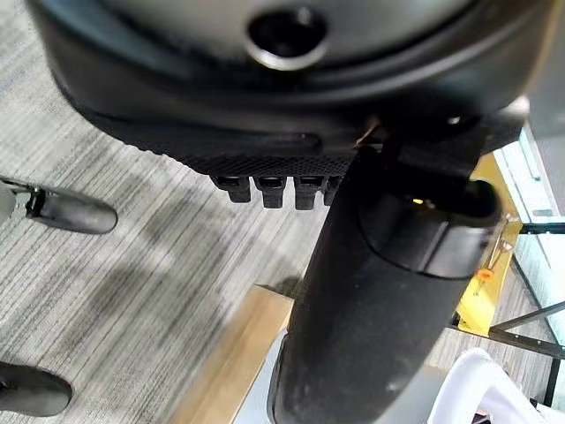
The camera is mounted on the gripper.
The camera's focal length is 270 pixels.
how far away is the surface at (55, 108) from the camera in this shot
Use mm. 453 mm.
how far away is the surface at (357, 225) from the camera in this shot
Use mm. 63 mm.
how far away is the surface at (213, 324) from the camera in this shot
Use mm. 567 mm.
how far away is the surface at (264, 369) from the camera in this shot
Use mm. 473 mm.
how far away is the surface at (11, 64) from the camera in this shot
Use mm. 426 mm.
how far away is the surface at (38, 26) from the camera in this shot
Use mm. 42 mm.
